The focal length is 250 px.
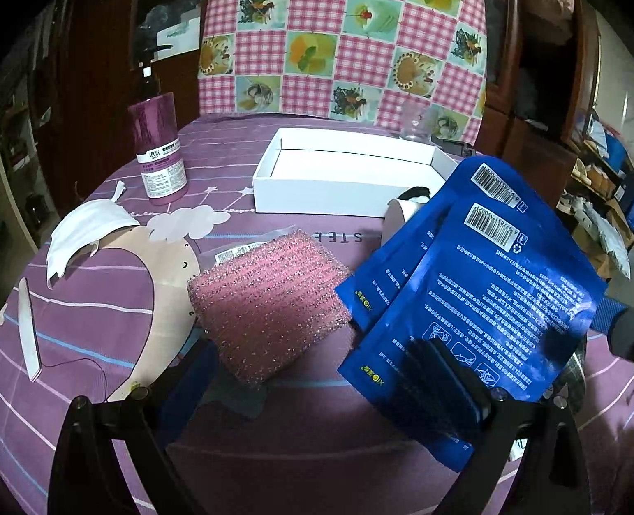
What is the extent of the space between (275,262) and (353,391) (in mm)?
95

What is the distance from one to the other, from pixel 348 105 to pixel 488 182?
0.57m

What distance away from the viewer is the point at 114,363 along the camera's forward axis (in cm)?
11.8

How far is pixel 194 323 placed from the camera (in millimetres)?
150

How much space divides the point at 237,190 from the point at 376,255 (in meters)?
0.21

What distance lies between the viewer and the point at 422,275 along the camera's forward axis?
0.12 meters

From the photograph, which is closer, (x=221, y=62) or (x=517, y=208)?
(x=517, y=208)

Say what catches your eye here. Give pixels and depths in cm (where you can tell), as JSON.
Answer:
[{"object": "pink sponge", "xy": [272, 305], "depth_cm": 14.4}, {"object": "white box", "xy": [346, 177]}, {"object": "purple pump bottle", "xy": [159, 153], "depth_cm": 22.3}, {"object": "purple tablecloth", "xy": [297, 457], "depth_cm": 9.6}]

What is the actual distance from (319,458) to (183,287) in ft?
0.49

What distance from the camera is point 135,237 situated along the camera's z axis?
212 mm

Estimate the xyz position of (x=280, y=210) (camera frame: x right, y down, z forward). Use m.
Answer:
(-0.037, -0.047, 0.247)

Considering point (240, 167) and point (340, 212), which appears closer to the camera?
point (340, 212)

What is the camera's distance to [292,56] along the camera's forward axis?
0.46m

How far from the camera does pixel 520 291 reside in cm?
8.6

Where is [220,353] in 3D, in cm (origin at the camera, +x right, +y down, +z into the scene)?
(-5.2, 5.1, 12.2)

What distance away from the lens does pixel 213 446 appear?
0.10m

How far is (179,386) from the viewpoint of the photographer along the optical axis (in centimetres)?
7.3

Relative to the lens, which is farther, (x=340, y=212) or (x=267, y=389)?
(x=340, y=212)
